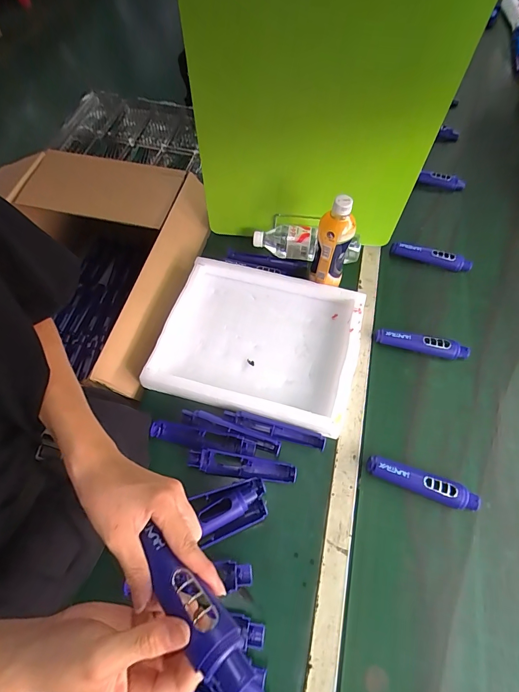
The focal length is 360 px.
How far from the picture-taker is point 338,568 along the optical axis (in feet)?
1.730

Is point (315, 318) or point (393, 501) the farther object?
point (315, 318)

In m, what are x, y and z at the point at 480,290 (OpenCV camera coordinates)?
(0.457, -0.116, 0.747)

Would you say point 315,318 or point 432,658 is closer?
point 432,658

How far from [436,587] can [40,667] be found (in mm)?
492

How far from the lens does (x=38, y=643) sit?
26.6cm

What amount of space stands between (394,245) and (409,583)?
0.631 meters

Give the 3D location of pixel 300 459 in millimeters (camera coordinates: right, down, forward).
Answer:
(68, 190, 605)

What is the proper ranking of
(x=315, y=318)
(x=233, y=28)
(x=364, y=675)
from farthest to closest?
(x=315, y=318) > (x=364, y=675) > (x=233, y=28)

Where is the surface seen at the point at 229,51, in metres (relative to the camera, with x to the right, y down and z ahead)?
(-0.040, -0.386, 0.474)

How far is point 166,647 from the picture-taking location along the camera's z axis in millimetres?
256

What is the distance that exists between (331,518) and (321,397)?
188 mm

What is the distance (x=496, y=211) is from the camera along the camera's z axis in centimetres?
85.4

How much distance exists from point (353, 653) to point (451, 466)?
12.06 inches

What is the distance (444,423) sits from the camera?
2.076 feet

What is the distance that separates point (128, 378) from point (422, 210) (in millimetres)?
804

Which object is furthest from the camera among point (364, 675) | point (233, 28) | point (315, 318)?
point (315, 318)

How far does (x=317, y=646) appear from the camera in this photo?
48.3cm

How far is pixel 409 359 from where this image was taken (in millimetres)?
686

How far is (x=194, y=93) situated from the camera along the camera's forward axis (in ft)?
2.023

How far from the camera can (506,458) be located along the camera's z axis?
1.969 ft

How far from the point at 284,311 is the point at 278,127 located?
1.028 ft

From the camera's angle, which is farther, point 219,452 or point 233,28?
point 219,452
